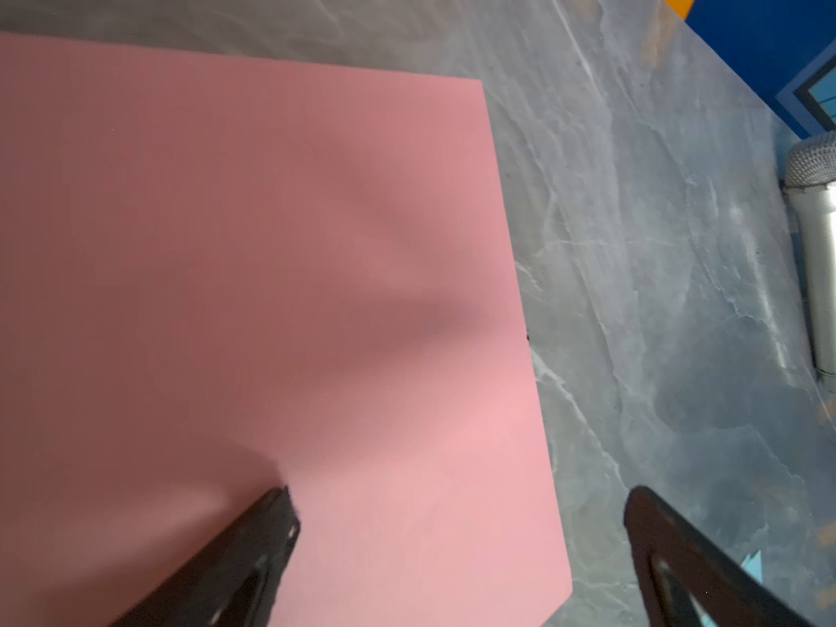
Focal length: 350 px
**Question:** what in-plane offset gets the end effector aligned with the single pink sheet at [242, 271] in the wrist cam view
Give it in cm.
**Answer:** Left by 5.8 centimeters, up by 5.4 centimeters

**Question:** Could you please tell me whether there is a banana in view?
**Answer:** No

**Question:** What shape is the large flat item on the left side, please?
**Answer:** Rectangular

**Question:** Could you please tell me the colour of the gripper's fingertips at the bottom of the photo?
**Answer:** Black

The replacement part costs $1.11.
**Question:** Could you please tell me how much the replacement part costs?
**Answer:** $1.11

